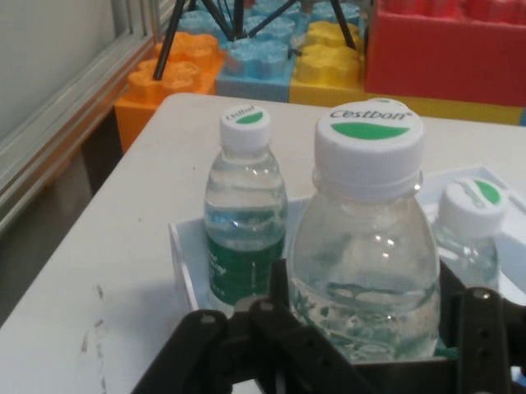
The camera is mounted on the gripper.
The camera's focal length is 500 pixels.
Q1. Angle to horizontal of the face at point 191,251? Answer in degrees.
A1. about 85°

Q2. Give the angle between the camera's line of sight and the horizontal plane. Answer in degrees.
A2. about 37°

